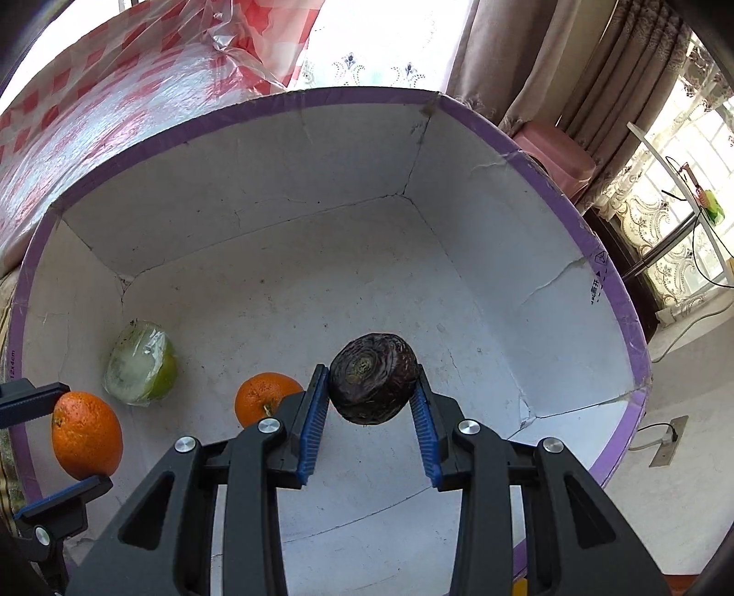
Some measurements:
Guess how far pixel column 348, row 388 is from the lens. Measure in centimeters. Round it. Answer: 10 cm, roughly.
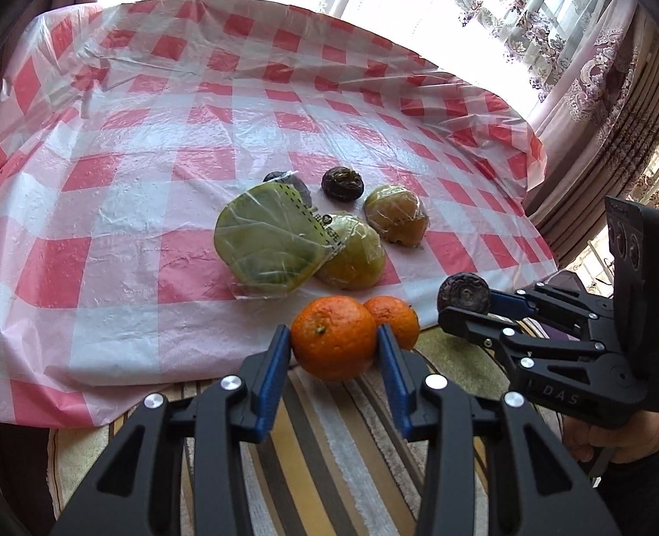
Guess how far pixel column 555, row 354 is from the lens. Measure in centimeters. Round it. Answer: 10 cm, roughly.
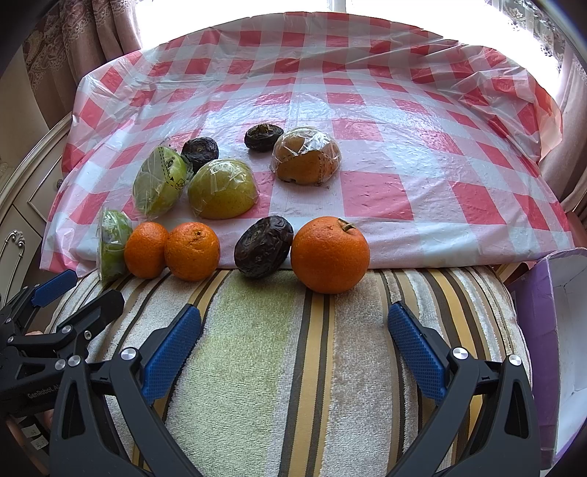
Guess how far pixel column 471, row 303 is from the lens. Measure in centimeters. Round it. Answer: 11 cm, roughly.
